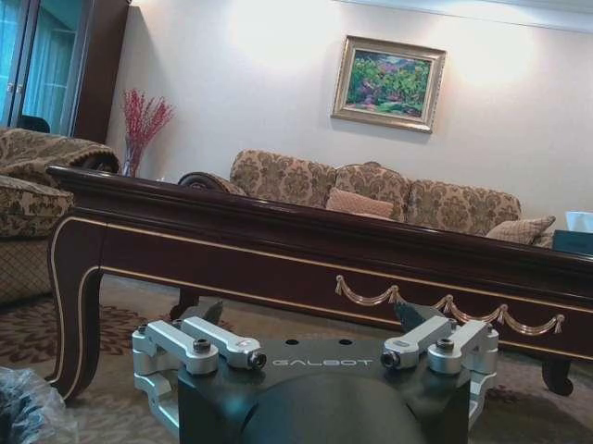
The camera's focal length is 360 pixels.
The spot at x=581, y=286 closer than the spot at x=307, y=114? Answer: Yes.
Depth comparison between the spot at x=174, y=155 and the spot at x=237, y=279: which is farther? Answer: The spot at x=174, y=155.
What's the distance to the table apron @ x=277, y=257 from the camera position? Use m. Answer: 0.75 metres.
